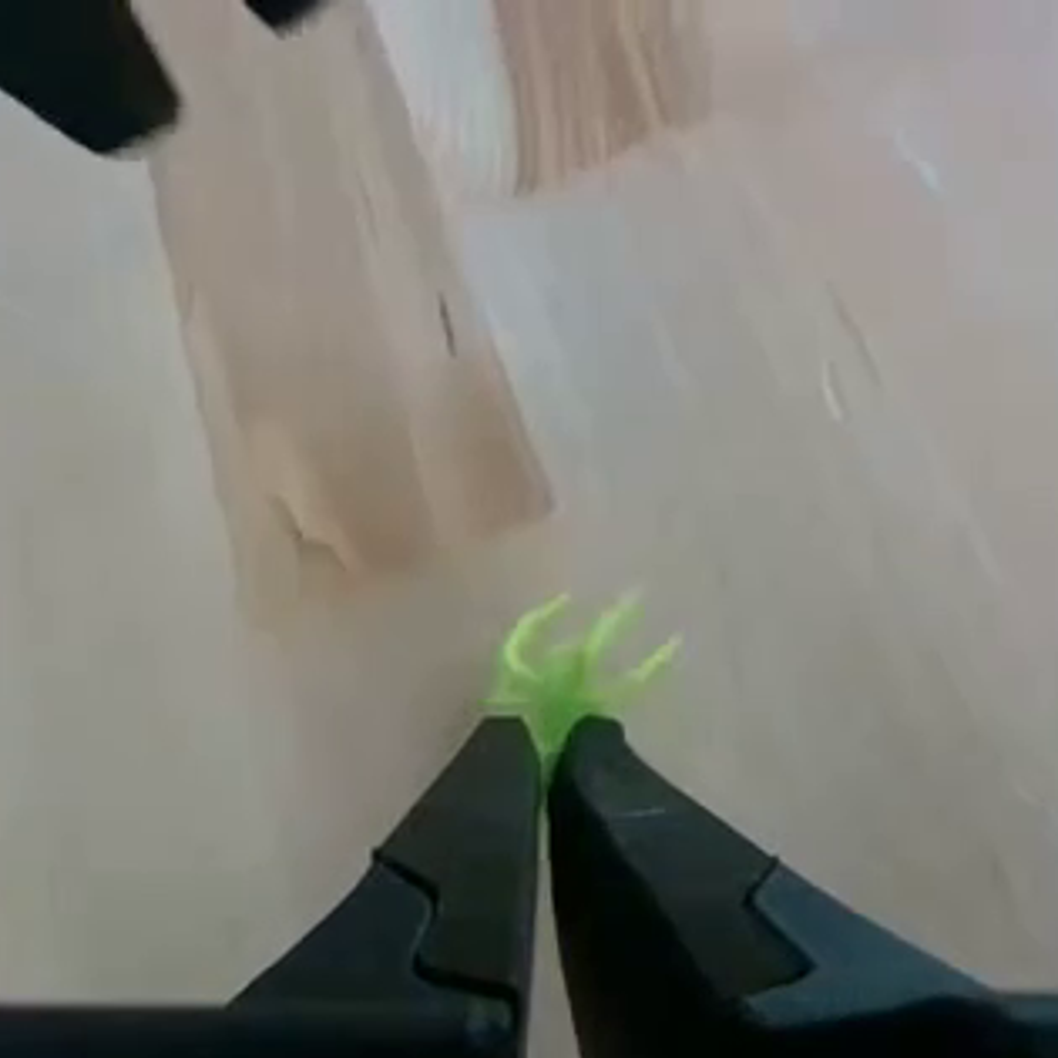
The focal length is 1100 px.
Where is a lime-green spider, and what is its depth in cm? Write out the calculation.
Position in the image: (549, 690)
Endpoints: (527, 614), (617, 709)
Span in the image = √((617 − 527)² + (709 − 614)²) = 131 px
Physical span ≈ 1.6 cm
Distance from the camera = focal length × physical span / span in the image = 1100 × 1.6 / 131 = 13.4 cm
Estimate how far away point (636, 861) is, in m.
0.08
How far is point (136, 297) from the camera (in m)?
0.17
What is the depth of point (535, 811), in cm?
8.5
